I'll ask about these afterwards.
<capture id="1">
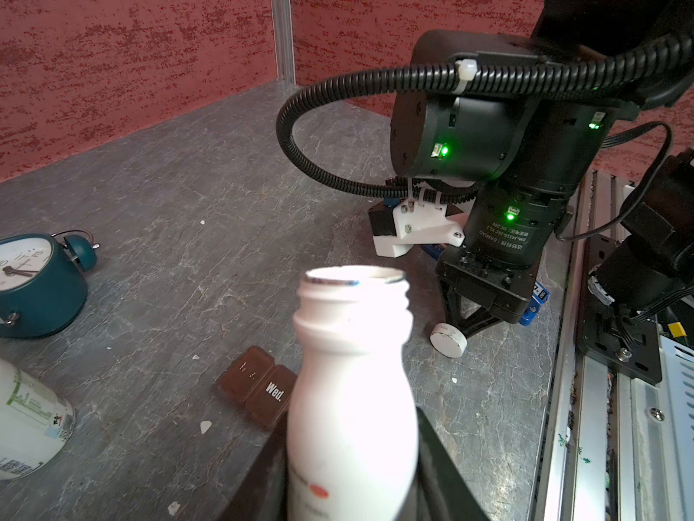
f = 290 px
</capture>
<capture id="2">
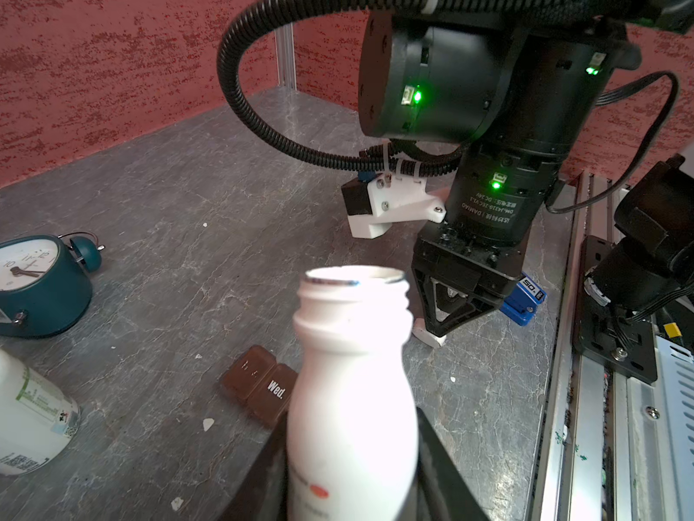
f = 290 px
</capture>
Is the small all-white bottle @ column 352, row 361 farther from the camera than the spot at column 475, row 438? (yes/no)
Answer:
No.
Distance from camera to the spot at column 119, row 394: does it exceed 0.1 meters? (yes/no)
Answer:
Yes.
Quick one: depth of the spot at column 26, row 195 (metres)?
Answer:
0.412
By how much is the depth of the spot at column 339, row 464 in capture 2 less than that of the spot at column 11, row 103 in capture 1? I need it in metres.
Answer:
0.351
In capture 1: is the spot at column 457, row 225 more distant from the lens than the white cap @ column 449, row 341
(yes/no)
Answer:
No.
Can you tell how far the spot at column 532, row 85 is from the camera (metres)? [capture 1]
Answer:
0.133
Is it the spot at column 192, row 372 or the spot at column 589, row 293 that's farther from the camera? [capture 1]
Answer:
spot at column 589, row 293
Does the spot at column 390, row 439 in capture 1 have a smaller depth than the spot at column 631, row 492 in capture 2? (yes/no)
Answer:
Yes.
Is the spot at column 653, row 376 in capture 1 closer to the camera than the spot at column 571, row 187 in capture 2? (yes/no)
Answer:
Yes.
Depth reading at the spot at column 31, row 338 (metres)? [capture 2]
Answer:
0.279
